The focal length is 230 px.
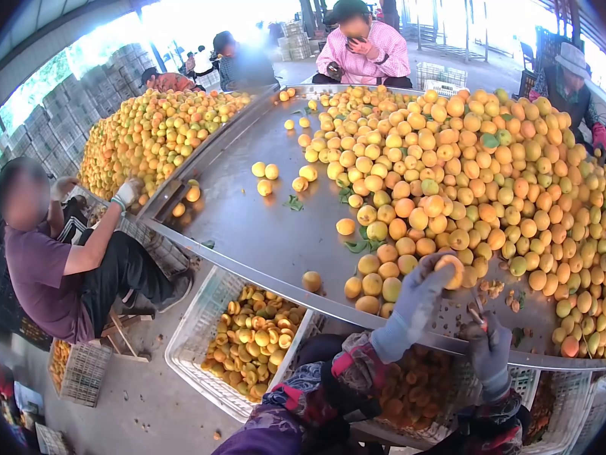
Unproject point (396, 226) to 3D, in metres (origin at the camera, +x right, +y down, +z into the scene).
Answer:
(0.202, -0.003, 0.476)

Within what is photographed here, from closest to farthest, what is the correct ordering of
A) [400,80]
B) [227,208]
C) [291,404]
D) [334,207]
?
[291,404] → [334,207] → [227,208] → [400,80]

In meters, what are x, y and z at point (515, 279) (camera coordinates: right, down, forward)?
(0.483, 0.118, 0.354)

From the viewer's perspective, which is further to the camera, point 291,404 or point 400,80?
point 400,80

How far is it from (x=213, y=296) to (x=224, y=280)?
0.072m

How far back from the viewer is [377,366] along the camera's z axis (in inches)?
9.66

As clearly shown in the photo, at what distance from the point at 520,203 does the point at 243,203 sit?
778 mm

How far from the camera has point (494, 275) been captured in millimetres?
386

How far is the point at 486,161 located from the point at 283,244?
556 mm

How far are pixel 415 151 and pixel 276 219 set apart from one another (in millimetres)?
403

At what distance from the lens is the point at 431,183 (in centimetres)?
45.6

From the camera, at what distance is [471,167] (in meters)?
0.449

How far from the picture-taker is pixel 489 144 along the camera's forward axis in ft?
1.319

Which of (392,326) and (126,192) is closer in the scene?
(392,326)

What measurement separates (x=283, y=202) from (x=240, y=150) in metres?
0.390

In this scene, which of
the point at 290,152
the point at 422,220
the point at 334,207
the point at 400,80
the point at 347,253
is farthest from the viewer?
the point at 400,80

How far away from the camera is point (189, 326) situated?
0.634m

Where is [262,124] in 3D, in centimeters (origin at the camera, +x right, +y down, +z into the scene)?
(-19.5, -49.2, 102.4)

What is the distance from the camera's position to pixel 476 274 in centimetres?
37.5

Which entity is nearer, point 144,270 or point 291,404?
point 291,404

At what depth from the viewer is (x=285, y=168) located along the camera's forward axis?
757mm

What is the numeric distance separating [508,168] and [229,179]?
34.31 inches

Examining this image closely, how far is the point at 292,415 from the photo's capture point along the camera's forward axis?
0.756 ft
